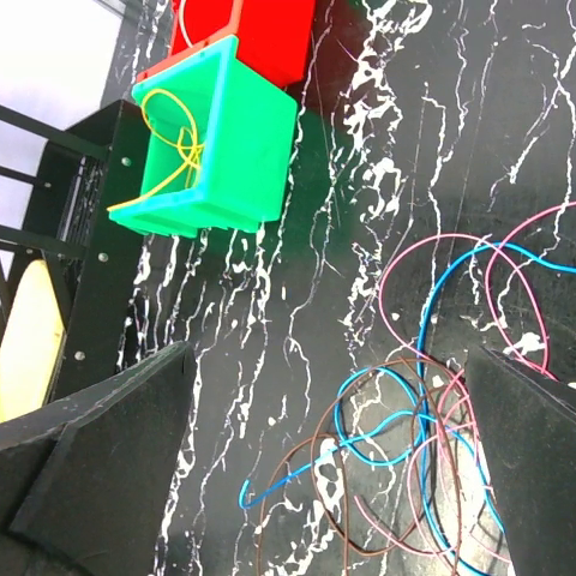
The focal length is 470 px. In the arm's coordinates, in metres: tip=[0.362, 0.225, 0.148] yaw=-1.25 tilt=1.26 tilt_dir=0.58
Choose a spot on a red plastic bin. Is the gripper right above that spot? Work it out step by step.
Red plastic bin: pixel (273, 29)
Where the gripper would land: (491, 386)
Gap right in the image ≈ -0.116 m
Gap up in the image ≈ 0.272 m
Image right, in the arm's axes = (cos(yaw), sin(yaw)) = (cos(-1.25), sin(-1.25)) = (0.315, -0.949)
Image up, in the arm's axes = (-sin(yaw), cos(yaw)) = (0.949, 0.315)
Move = gap right * image right + gap up * image up = -0.116 * (0.315, -0.949) + 0.272 * (0.949, 0.315) = (0.222, 0.196) m
Target = tip + move = (0.362, 0.225) + (0.222, 0.196) = (0.584, 0.421) m
Length of the move = sqrt(0.222^2 + 0.196^2) = 0.296 m
Lined up (within 0.02 m)? 0.296 >= 0.02, so no
